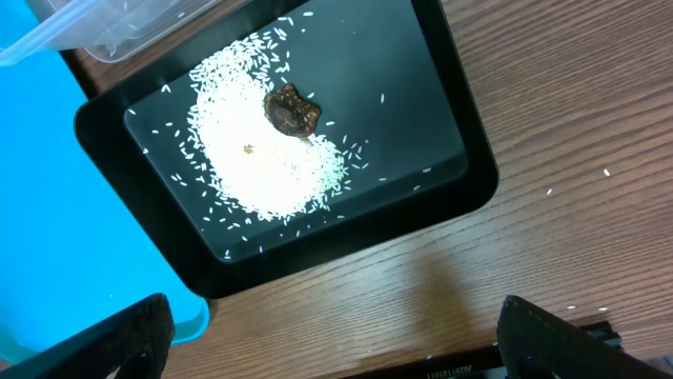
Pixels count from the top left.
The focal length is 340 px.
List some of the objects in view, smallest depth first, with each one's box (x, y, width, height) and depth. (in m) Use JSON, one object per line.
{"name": "clear plastic container", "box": [0, 0, 220, 66], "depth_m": 0.227}
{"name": "brown lump", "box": [264, 84, 57, 54], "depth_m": 0.245}
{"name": "black tray", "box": [76, 0, 421, 298], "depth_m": 0.250}
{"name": "white rice pile", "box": [187, 34, 160, 187], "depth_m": 0.289}
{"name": "blue plastic tray", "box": [0, 52, 209, 311], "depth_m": 0.353}

